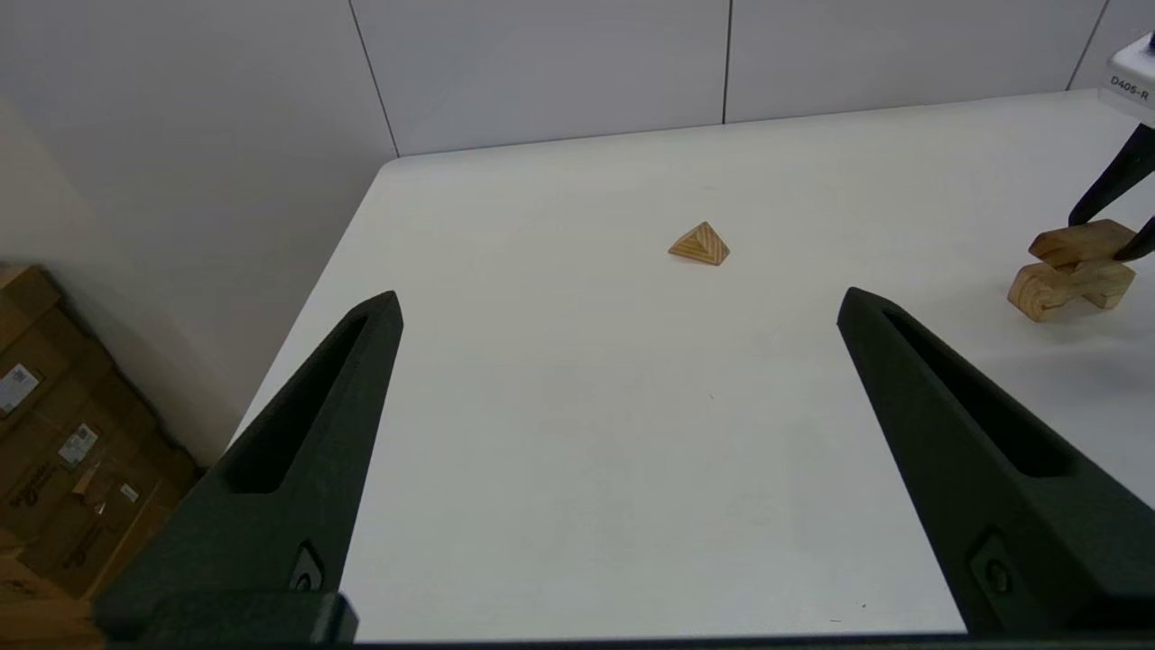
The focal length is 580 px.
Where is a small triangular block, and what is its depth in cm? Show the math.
Position in the image: (699, 245)
Edges: (685, 234), (715, 265)
Apparent span = sqrt((715 - 685)^2 + (265 - 234)^2) = 43 px
Real span: about 3.8 cm
Distance = focal length * real span / apparent span = 580 * 3.8 / 43 = 51.3 cm
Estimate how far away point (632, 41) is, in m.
0.64
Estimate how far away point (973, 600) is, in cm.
8.1
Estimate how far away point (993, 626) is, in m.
0.08
